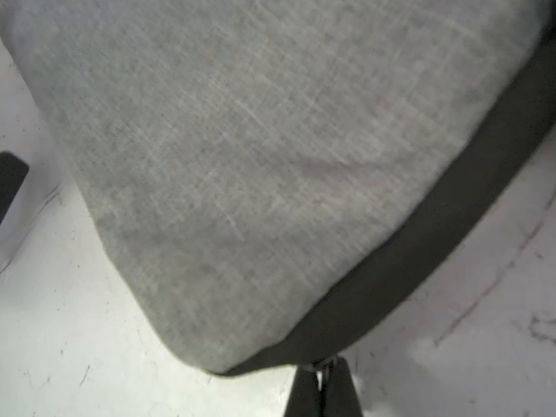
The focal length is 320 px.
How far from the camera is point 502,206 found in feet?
0.253

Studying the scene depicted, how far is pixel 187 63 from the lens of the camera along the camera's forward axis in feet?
0.317

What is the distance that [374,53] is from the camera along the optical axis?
68mm

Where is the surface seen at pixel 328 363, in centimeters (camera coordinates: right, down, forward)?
(1.5, 4.0, 9.0)

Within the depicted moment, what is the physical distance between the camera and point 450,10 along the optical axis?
59mm

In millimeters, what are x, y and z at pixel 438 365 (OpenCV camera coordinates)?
(46, 42, 89)

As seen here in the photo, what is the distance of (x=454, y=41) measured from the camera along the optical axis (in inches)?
2.33

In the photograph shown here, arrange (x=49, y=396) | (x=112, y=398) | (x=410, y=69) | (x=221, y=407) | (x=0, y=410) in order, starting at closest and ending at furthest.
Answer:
(x=410, y=69) < (x=221, y=407) < (x=112, y=398) < (x=49, y=396) < (x=0, y=410)

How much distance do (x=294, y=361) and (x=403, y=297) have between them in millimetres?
34

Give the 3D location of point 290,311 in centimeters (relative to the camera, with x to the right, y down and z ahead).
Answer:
(0.4, 2.5, 8.6)

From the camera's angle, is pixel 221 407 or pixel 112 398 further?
pixel 112 398

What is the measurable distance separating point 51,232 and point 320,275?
0.608 feet

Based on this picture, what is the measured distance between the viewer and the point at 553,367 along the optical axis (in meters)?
0.077

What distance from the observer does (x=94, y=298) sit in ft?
0.590

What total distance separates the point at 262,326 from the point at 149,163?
5.7cm

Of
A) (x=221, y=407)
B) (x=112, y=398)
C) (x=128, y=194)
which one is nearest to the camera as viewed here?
(x=128, y=194)

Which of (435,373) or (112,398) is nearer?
(435,373)

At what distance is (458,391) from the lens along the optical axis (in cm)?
8.8

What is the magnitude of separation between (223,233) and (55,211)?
157mm

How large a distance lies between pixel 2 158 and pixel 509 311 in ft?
0.876

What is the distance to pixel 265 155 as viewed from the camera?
8.2cm

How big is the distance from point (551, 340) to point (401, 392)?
4.3 cm

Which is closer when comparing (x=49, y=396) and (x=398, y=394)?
(x=398, y=394)
